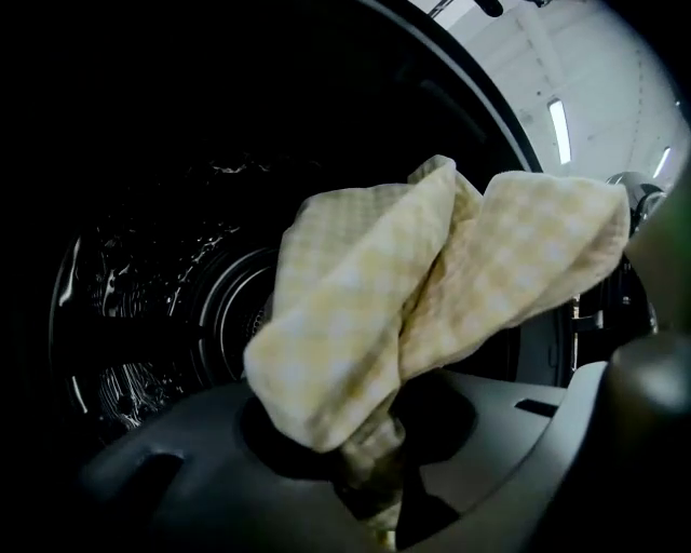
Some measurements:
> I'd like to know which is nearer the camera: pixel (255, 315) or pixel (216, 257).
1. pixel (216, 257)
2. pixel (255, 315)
1
